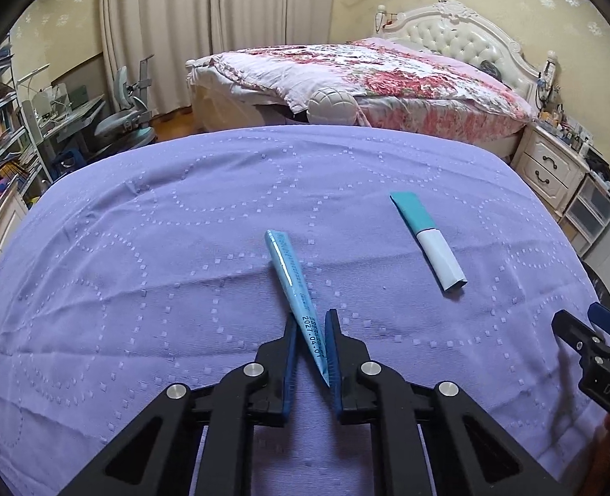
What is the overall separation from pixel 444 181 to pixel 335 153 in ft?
0.36

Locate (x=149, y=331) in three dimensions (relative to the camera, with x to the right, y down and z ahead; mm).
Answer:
(-89, 46, 118)

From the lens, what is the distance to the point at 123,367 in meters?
0.10

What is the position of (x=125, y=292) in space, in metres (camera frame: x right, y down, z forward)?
(-0.118, 0.028, 0.133)

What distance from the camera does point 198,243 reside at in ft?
0.53

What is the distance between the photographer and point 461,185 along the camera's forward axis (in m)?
0.21

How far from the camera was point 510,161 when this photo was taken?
1.25 m

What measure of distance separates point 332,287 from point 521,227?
0.655 ft

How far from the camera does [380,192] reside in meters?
0.20

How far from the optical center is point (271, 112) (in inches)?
22.94

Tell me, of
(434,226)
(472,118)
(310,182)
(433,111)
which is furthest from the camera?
(472,118)

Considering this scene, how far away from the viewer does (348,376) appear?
0.07m

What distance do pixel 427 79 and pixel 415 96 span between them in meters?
0.19

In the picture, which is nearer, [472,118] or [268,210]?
[268,210]

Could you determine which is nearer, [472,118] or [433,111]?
[433,111]

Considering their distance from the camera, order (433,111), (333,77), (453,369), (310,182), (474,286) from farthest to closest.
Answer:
1. (433,111)
2. (333,77)
3. (310,182)
4. (474,286)
5. (453,369)

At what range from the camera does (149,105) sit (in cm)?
190.1

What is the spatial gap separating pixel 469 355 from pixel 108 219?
0.29 metres

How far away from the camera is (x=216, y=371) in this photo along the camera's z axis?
10.7 centimetres

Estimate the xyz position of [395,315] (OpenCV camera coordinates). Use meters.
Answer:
(0.049, 0.037, 0.127)

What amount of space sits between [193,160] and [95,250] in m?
0.13

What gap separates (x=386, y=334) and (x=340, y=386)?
0.192ft

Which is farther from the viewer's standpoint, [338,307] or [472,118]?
[472,118]
